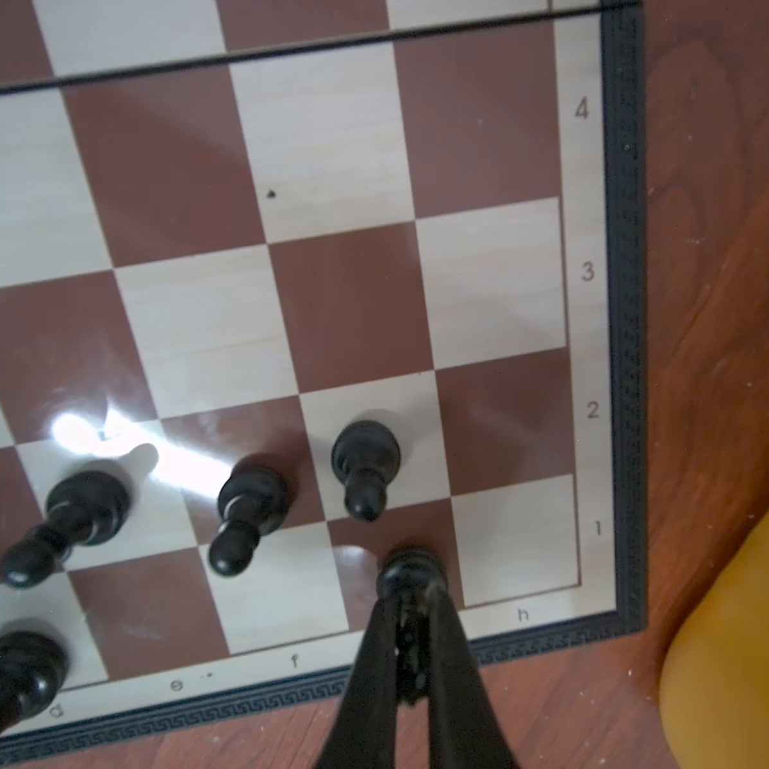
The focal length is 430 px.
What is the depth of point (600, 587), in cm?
11.9
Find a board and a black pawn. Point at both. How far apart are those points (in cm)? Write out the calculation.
Board: at (156, 270), depth: about 9.0 cm
Black pawn: at (366, 455), depth: about 9.5 cm
Offset across the image: about 5.6 cm
Depth offset = 9.5 - 9.0 = 0.5 cm
Total distance = sqrt(offset across the image^2 + depth offset^2) = sqrt(5.6^2 + 0.5^2) = 5.6 cm
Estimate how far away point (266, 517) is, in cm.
9.5
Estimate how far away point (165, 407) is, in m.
0.10
